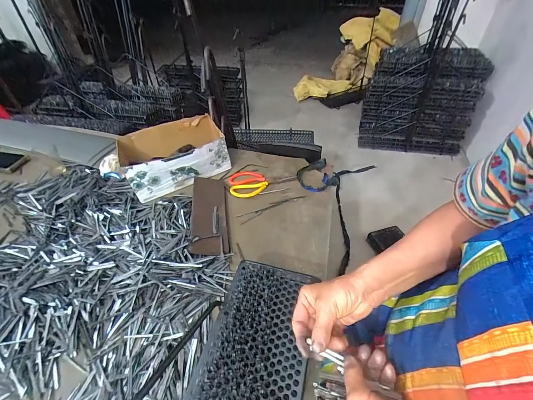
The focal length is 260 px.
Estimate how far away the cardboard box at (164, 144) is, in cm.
79.3
